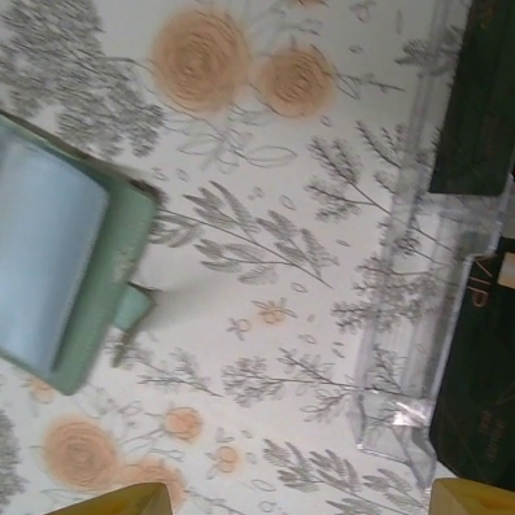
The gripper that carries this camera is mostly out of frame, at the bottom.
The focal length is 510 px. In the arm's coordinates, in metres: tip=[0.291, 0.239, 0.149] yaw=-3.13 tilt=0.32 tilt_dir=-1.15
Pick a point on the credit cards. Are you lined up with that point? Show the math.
Credit cards: pixel (511, 378)
Spot straight below the gripper: (336, 347)
Error right in the picture ~ 0.059 m
Error up in the picture ~ 0.004 m
Picture right, in the arm's axes = (cos(yaw), sin(yaw)) = (cos(-3.13), sin(-3.13)) = (-1.000, -0.012)
Picture up, in the arm's axes = (-sin(yaw), cos(yaw)) = (0.012, -1.000)
Move = error right * picture right + error up * picture up = 0.059 * (-1.000, -0.012) + 0.004 * (0.012, -1.000) = (-0.059, -0.005) m
Goal = tip + move = (0.291, 0.239) + (-0.059, -0.005) = (0.232, 0.234) m
Distance to move = sqrt((-0.059)**2 + (-0.005)**2) = 0.059 m
Lined up (within 0.02 m)? 0.059 >= 0.02, so no
